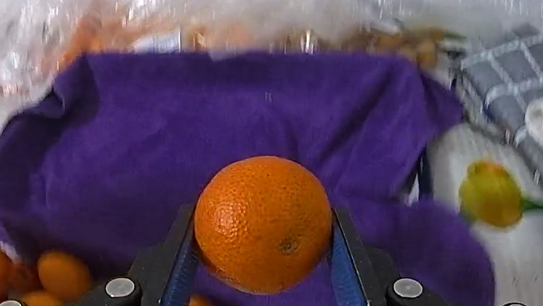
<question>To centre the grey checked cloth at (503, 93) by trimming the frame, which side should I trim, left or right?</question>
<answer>Left</answer>
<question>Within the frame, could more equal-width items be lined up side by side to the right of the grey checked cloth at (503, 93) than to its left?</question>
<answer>No</answer>
